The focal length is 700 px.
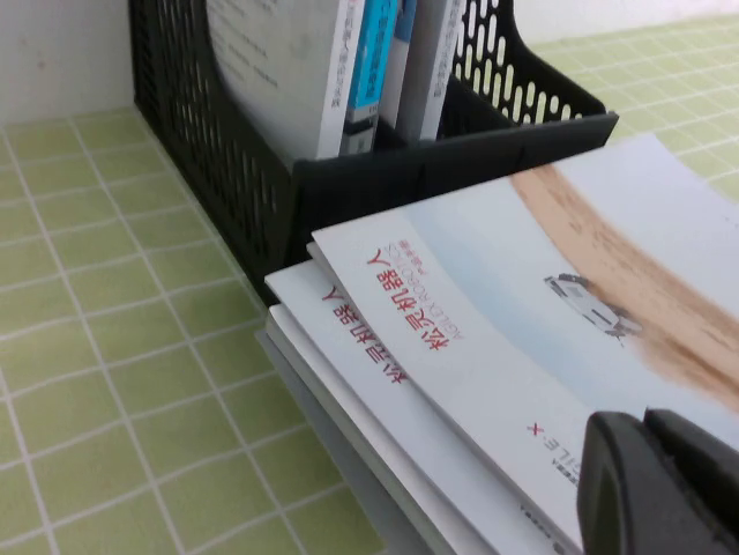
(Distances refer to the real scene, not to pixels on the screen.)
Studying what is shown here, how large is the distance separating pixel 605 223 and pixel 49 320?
341mm

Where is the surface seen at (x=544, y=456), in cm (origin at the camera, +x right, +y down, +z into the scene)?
(7.5, 7.4, 30.6)

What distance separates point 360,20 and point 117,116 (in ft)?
1.03

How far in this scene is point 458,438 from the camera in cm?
31.2

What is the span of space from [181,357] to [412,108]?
206mm

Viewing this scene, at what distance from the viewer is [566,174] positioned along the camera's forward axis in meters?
0.47

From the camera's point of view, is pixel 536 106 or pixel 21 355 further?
pixel 536 106

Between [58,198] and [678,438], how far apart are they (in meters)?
0.48

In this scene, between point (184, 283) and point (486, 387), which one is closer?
point (486, 387)

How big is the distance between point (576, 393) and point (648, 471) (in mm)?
253

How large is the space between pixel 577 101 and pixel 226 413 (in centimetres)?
33.7

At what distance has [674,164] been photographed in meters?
0.50

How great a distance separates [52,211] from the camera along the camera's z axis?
19.15 inches

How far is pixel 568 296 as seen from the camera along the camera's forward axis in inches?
15.20

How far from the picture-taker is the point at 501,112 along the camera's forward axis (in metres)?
0.58

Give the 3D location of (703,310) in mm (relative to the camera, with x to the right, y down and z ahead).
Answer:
(188, 15, 402)

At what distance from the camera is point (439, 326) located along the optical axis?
0.35 m

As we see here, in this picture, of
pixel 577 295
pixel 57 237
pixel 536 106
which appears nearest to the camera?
pixel 577 295

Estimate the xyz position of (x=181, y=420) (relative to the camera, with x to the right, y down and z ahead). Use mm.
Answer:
(-102, 73, 379)

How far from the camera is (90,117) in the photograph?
57.4 cm

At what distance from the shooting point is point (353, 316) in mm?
352

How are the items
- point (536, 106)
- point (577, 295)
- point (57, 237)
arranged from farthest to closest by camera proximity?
1. point (536, 106)
2. point (57, 237)
3. point (577, 295)

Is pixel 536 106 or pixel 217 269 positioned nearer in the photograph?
pixel 217 269
